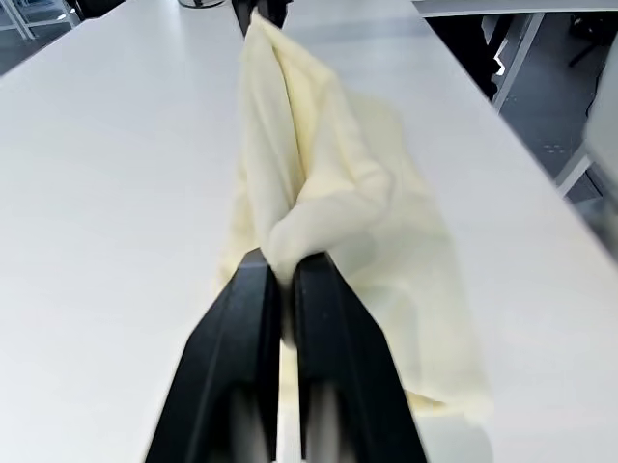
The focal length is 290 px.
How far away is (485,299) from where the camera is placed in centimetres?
17.5

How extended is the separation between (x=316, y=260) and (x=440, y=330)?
120 mm

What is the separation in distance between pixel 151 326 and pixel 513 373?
0.21m

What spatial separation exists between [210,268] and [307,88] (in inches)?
5.36

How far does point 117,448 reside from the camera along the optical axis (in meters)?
0.14

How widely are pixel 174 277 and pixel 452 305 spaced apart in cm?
18.3

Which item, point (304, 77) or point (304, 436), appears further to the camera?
point (304, 77)

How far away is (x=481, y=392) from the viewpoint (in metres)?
0.14

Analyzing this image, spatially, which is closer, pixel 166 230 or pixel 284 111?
pixel 284 111

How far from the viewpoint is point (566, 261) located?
19.1cm

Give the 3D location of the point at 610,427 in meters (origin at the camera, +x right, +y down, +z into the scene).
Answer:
(0.140, 0.085, 0.130)

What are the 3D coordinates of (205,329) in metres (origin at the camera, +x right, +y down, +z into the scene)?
(-0.022, 0.019, 0.063)

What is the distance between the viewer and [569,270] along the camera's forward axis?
18.7 centimetres

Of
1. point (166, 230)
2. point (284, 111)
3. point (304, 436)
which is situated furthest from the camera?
point (166, 230)

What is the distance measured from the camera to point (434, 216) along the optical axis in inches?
8.46

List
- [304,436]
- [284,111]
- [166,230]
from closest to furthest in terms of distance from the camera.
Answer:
1. [304,436]
2. [284,111]
3. [166,230]

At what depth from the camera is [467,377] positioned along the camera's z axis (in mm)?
144

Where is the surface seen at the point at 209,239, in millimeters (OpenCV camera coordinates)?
(-77, -3, 229)

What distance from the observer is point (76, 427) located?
5.85 inches

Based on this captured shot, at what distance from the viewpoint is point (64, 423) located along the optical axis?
150mm

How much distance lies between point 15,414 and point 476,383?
243 millimetres

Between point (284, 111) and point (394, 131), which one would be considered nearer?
point (284, 111)

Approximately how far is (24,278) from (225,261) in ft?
0.51
